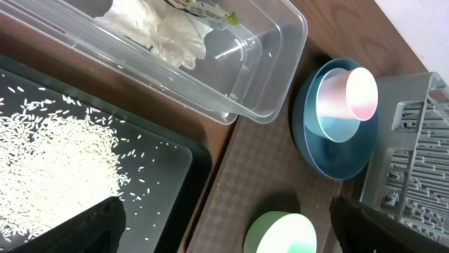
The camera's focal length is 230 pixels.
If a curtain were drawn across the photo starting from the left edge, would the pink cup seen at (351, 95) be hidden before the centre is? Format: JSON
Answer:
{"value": "no"}
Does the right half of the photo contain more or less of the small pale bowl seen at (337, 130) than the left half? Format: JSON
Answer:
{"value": "more"}
